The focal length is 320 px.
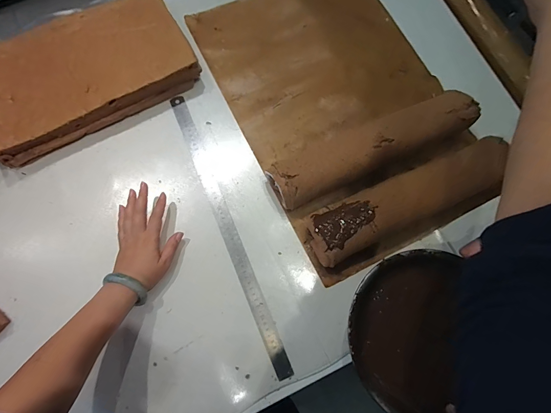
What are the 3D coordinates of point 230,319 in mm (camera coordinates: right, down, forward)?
(-74, 185, 514)

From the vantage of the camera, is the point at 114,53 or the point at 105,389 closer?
the point at 105,389

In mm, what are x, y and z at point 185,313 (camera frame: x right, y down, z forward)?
(-148, 175, 513)

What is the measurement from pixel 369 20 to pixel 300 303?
0.598 meters

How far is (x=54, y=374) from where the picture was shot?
34.9cm

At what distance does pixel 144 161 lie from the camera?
1.928 feet

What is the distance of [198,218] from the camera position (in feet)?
1.826

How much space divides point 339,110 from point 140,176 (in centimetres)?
39.6

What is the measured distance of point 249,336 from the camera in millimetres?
512

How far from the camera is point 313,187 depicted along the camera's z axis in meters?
0.526

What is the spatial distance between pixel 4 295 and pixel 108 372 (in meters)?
0.214

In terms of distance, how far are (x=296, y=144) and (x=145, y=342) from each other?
0.430m

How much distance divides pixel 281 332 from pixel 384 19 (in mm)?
664

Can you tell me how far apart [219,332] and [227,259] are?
0.119 m

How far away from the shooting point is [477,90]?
2.286 ft

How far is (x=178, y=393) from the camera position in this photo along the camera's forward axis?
48.0 cm

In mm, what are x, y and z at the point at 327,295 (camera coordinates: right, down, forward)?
(87, 150, 540)

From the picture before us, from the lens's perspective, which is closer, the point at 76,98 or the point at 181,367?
the point at 181,367

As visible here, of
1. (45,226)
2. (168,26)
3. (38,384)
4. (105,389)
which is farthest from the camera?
(168,26)

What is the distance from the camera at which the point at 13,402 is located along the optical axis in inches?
12.25

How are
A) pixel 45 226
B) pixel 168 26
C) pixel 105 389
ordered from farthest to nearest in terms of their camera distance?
pixel 168 26, pixel 45 226, pixel 105 389

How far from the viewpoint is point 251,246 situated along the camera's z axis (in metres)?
0.553
